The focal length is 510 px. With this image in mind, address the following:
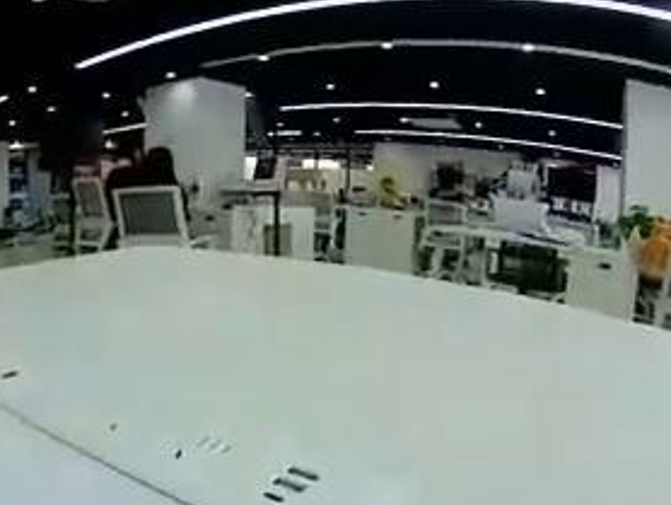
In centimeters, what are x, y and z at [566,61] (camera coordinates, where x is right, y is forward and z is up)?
(248.7, 484.3, 218.8)

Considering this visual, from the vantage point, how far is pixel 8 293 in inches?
20.04

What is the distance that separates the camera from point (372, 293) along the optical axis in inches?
23.35

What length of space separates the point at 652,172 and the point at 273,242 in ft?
12.82

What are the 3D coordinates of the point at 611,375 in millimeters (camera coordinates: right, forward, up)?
(226, 359, -83)

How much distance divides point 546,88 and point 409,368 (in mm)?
5945

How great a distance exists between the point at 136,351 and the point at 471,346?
25.8cm

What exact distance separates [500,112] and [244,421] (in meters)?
5.86

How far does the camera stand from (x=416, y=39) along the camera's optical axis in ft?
16.76

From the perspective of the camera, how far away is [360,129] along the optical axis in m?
5.57

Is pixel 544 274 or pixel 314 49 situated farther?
pixel 314 49

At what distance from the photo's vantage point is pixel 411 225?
5.34 metres

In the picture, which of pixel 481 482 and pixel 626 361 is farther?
pixel 626 361

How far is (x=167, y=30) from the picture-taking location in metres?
4.47

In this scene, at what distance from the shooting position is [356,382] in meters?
0.29

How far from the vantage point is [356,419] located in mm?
244

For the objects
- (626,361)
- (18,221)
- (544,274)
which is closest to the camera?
(626,361)

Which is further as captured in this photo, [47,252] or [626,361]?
[47,252]

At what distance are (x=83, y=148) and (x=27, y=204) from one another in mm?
814

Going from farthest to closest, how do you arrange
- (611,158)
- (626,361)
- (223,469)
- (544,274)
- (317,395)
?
(611,158)
(544,274)
(626,361)
(317,395)
(223,469)

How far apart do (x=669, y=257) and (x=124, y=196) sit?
3005mm

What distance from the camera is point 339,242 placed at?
5.74 m

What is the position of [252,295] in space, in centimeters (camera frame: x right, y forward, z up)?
(-8.8, 53.4, -4.6)
